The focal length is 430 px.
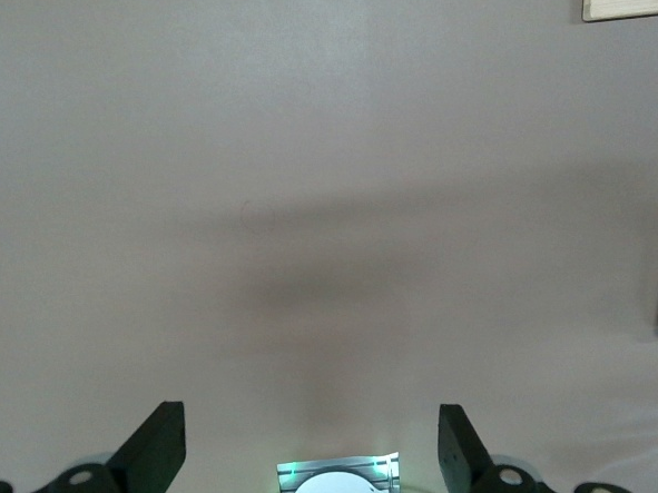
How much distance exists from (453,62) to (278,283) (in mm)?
352

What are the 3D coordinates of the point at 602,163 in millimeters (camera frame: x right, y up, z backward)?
(351, 107, -541)

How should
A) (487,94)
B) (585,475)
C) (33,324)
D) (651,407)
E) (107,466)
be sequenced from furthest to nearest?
(585,475), (651,407), (33,324), (487,94), (107,466)

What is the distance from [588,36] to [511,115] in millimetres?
120

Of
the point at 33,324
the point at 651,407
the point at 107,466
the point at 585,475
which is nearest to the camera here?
the point at 107,466

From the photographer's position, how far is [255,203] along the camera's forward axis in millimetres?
553

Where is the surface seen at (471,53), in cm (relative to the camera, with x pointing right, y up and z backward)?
(16.7, 22.5, -49.9)

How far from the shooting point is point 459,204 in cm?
55.6

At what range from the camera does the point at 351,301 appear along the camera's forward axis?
1.961 ft

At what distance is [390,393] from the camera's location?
64.7 centimetres

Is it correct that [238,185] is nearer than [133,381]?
Yes

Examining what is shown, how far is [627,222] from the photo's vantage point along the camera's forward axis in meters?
0.566

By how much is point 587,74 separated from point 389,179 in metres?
0.267

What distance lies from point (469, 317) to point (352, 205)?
236 millimetres

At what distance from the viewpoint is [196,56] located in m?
0.498

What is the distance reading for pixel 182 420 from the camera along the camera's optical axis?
0.505 ft

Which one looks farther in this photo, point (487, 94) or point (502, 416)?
point (502, 416)

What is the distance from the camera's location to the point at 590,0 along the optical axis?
0.479 meters

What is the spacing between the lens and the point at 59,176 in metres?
0.539

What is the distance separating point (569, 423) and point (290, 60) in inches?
26.71

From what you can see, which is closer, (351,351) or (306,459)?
(351,351)

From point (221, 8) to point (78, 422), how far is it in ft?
2.022

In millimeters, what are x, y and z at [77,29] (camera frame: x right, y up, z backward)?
(-281, 242, -488)
